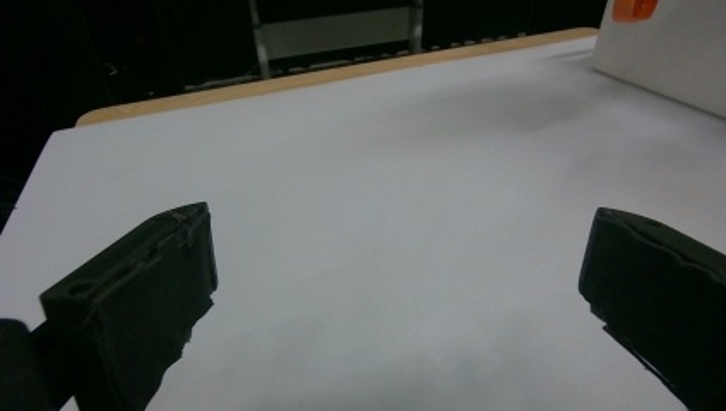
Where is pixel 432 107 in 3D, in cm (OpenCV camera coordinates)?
(6.9, -10.0, 37.3)

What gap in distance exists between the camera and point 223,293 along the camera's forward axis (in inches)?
7.87

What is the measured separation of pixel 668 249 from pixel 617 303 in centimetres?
1.8

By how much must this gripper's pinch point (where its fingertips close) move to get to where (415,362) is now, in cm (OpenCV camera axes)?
(1.4, 6.3, 5.5)

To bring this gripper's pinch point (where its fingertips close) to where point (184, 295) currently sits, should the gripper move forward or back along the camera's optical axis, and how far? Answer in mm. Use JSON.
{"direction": "back", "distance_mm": 37}

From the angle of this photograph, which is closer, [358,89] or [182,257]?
[182,257]

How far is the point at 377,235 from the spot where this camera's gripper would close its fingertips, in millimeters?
119

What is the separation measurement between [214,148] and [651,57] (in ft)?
1.42

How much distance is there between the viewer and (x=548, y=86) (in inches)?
15.96

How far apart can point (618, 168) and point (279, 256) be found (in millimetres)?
259

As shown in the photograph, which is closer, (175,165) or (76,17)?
(175,165)

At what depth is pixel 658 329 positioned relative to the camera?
7.2cm

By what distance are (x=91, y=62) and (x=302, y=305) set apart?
135.6 centimetres

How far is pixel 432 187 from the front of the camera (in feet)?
0.88

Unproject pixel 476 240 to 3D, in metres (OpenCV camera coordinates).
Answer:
(0.069, 0.021, 0.226)

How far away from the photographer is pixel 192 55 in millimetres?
1673

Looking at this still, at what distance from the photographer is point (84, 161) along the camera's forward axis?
0.31 m

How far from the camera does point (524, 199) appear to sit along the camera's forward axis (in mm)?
256

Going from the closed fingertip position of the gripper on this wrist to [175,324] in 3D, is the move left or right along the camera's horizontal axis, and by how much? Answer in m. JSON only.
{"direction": "left", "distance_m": 0.047}

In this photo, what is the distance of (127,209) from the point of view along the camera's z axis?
10.16 inches

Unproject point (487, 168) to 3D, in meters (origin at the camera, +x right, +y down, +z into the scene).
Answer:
(0.095, -0.029, 0.285)

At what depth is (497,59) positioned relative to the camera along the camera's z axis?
1.571ft

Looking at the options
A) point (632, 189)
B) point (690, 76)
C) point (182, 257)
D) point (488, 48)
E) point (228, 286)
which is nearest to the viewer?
point (182, 257)

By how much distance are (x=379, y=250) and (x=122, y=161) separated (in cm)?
23.5

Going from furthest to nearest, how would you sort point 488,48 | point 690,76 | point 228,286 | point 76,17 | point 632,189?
point 76,17 → point 488,48 → point 690,76 → point 632,189 → point 228,286

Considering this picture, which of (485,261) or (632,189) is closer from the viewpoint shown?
(485,261)

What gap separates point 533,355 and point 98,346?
17.0 cm
